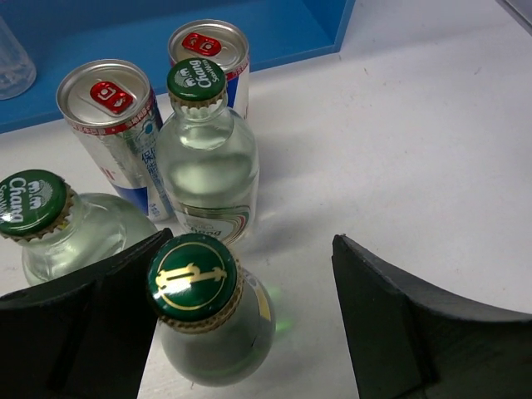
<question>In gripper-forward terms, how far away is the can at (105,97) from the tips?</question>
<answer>7.9 cm</answer>
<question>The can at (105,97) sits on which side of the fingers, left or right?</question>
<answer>left</answer>
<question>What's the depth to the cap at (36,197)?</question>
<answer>11.6 cm</answer>
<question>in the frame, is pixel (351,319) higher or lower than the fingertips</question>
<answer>lower</answer>
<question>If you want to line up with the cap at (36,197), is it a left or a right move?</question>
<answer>left</answer>
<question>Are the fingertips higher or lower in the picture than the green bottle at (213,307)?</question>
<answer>higher</answer>
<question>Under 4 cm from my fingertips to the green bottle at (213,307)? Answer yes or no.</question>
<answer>no</answer>
